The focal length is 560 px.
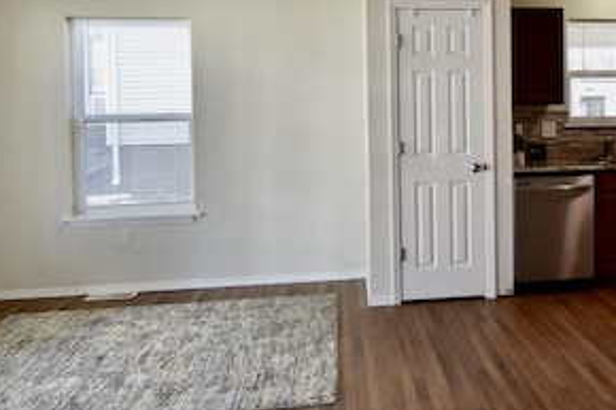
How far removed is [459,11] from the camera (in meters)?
3.72

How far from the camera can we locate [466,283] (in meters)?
4.08

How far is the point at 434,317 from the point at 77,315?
8.08ft

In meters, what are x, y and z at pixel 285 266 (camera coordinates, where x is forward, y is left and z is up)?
(4.83, 0.12, -0.46)

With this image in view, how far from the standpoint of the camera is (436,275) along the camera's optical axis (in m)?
4.07

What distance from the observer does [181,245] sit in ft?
15.9

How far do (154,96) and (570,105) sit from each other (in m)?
3.41

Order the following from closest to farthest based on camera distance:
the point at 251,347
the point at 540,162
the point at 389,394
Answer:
the point at 389,394, the point at 251,347, the point at 540,162

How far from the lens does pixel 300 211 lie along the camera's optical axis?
4.74 m

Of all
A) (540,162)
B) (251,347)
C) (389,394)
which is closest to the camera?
(389,394)

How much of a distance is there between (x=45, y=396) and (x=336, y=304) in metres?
1.74

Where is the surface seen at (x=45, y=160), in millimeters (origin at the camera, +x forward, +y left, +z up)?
(4811, 1920, 396)

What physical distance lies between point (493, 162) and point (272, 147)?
1.79m

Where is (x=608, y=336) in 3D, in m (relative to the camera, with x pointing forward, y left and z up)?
(3.27, -1.84, -0.81)

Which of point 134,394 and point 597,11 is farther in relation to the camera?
point 597,11

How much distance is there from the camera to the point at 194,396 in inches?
125

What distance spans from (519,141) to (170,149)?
9.23 ft

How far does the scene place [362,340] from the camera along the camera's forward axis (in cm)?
359

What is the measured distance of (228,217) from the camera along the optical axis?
4792 mm

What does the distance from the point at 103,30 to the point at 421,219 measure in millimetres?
2895

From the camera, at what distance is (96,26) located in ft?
15.3

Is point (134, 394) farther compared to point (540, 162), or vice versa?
point (540, 162)

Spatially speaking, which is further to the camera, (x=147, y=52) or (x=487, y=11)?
(x=147, y=52)
